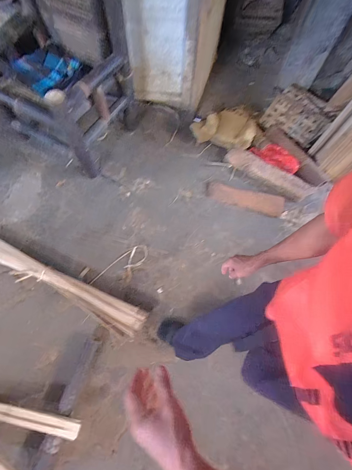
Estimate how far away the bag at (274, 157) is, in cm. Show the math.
Edges: (251, 147), (298, 170)
Physical span ≈ 32.6 cm
Span in the image = √((298 − 251)² + (170 − 147)²) = 52 px
Focal length ≈ 220 px
Distance from the camera = focal length × physical span / span in the image = 220 × 32.6 / 52 = 137.9 cm
